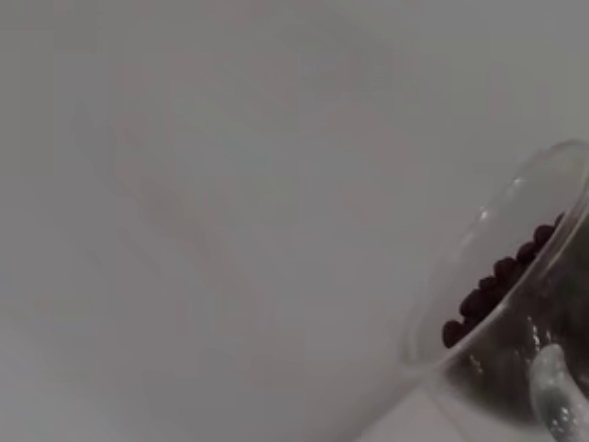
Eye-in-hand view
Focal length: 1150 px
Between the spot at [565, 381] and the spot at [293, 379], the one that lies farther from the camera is the spot at [293, 379].
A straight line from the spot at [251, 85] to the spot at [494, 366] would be 246 mm long.
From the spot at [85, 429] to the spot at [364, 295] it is 181 mm.
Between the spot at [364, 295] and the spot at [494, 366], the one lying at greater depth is the spot at [364, 295].
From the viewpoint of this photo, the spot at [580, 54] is 471 mm away.
